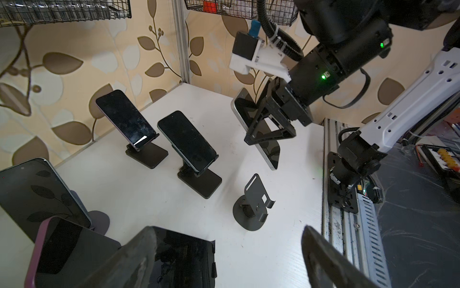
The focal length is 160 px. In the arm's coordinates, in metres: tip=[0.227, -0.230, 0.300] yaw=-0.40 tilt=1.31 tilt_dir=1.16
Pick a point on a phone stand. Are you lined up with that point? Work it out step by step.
Phone stand: pixel (246, 215)
Where the gripper would land, going straight down: below the picture
Error right in the picture ≈ 0.059 m
Error up in the picture ≈ 0.148 m
Picture right, in the arm's axes = (cos(yaw), sin(yaw)) = (cos(-0.40), sin(-0.40)) = (0.921, -0.389)
Picture up, in the arm's axes = (-sin(yaw), cos(yaw)) = (0.389, 0.921)
Move = error right × picture right + error up × picture up = 0.059 × (0.921, -0.389) + 0.148 × (0.389, 0.921) = (0.112, 0.113) m
New position = tip + move = (0.227, -0.230) + (0.112, 0.113) = (0.339, -0.117) m
Length of the move = √(0.112² + 0.113²) = 0.159 m
Lined up (within 0.02 m)? 0.159 ≥ 0.02, so no
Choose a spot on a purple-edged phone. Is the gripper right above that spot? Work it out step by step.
Purple-edged phone: pixel (71, 250)
Where the gripper would land, going straight down: below the picture
Error right in the picture ≈ -0.181 m
Error up in the picture ≈ 0.029 m
Picture right, in the arm's axes = (cos(yaw), sin(yaw)) = (cos(-0.40), sin(-0.40)) = (0.921, -0.389)
Picture up, in the arm's axes = (-sin(yaw), cos(yaw)) = (0.389, 0.921)
Move = error right × picture right + error up × picture up = -0.181 × (0.921, -0.389) + 0.029 × (0.389, 0.921) = (-0.155, 0.097) m
New position = tip + move = (0.227, -0.230) + (-0.155, 0.097) = (0.072, -0.133) m
Length of the move = √((-0.155)² + 0.097²) = 0.183 m
Lined up (within 0.02 m)? 0.183 ≥ 0.02, so no
